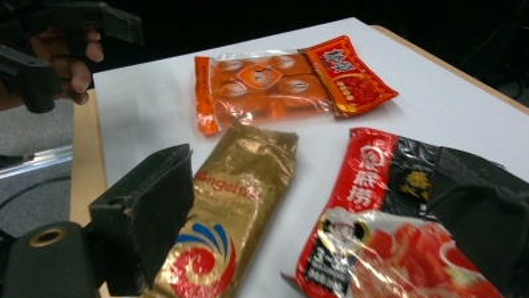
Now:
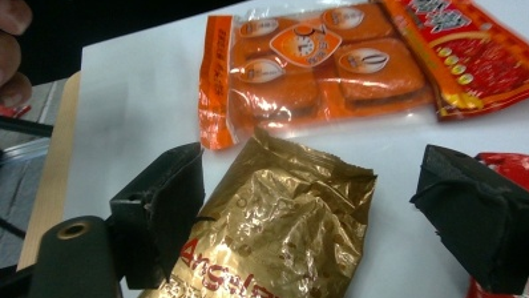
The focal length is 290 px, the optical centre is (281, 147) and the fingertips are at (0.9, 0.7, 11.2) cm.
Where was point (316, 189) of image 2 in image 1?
[269, 147]
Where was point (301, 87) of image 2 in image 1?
[257, 100]
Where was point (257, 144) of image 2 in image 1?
[234, 129]
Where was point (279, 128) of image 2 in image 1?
[245, 123]
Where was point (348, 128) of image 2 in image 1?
[286, 122]
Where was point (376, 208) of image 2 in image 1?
[301, 161]
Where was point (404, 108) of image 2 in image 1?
[317, 111]
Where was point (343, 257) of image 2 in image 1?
[284, 178]
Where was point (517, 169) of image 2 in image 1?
[364, 134]
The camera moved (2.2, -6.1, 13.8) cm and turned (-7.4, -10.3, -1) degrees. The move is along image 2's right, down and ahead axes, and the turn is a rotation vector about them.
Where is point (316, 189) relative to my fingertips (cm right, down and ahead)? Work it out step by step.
Same point in image 1: (269, 147)
Lens distortion: small
Without the rotation = (269, 147) rotated by (7.4, 10.3, 1) degrees = (322, 109)
Shift in y = 109 - 189 = -80 px
Pixels from centre = 109 - 147 = -38 px
Depth = (focal length * move down - pixels from centre * move ahead) / shift = (290 * (-6.1) - (-38) * 13.8) / (-80) = (-1769 - (-524.4)) / (-80) = -1244.6 / (-80) = 15.6 cm
Right of the camera = (x - centre x) * depth / focal length = (316 - 281) * 15.6 / 290 = 1.9 cm
Down from the camera = (y - centre y) * depth / focal length = (189 - 147) * 15.6 / 290 = 2.3 cm
From the fingertips = (right, down, depth) - fingertips = (1.9, 2.3, 15.6) - (0.9, 0.7, 11.2) = (1.0, 1.6, 4.4) cm
Between the fingers? no
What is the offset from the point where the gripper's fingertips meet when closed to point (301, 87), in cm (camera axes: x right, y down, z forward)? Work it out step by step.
Same point in image 1: (257, 100)
Lens distortion: small
Without the rotation = (257, 100) rotated by (7.4, 10.3, 1) degrees = (311, 60)
Shift in y = 60 - 87 = -27 px
Pixels from centre = 60 - 147 = -87 px
Depth = (focal length * move down - pixels from centre * move ahead) / shift = (290 * (-6.1) - (-87) * 13.8) / (-27) = (-1769 - (-1200.6)) / (-27) = -568.4 / (-27) = 21.1 cm
Right of the camera = (x - centre x) * depth / focal length = (301 - 281) * 21.1 / 290 = 1.5 cm
Down from the camera = (y - centre y) * depth / focal length = (87 - 147) * 21.1 / 290 = -4.4 cm
From the fingertips = (right, down, depth) - fingertips = (1.5, -4.4, 21.1) - (0.9, 0.7, 11.2) = (0.6, -5.1, 9.9) cm
Between the fingers? no
